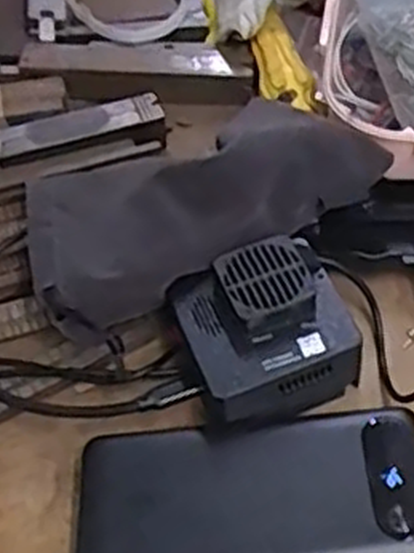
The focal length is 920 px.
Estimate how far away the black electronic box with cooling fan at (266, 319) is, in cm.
44.6
